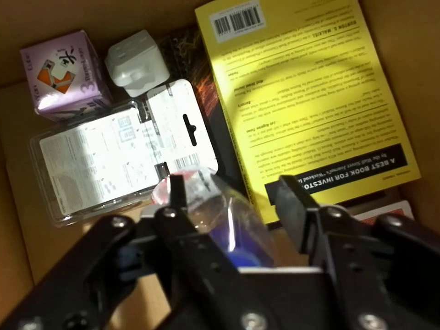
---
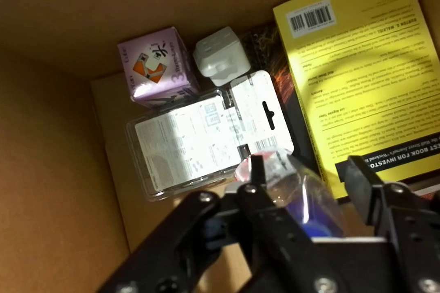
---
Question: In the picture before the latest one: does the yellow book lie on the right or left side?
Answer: right

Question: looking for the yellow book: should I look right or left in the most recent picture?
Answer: right

